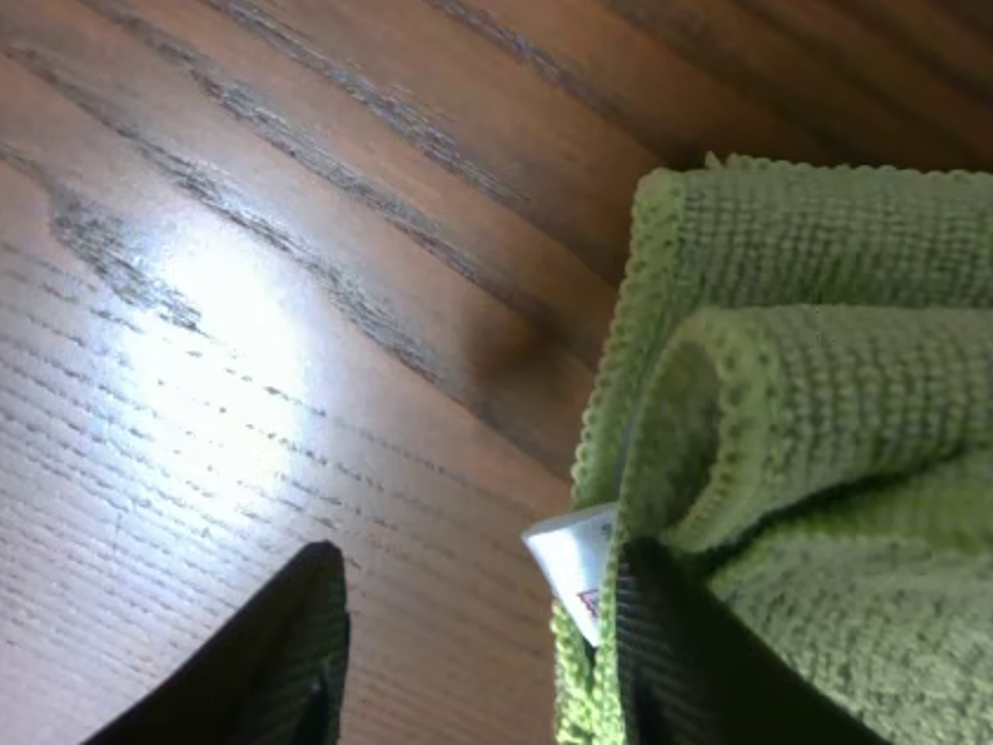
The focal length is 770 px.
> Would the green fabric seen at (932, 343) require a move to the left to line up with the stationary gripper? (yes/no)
Yes
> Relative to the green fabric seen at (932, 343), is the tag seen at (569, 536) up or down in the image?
Down
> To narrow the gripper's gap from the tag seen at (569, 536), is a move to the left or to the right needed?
Right
